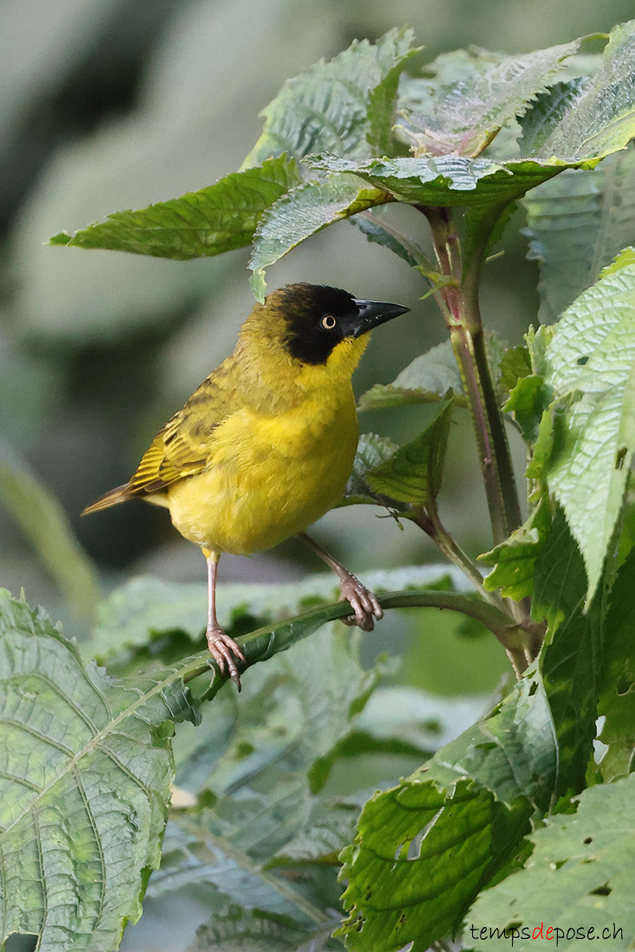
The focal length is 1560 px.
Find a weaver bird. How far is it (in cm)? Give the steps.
Position in the image: (265, 440)
Endpoints: (210, 652), (325, 286)
Size in the image = √((325 - 210)² + (652 - 286)²) = 384 px
True size ≈ 12.6 cm
Depth = focal length × true size / size in the image = 1560 × 12.6 / 384 = 51.2 cm
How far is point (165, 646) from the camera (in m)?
0.514
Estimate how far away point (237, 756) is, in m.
0.507
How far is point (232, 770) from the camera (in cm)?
50.4
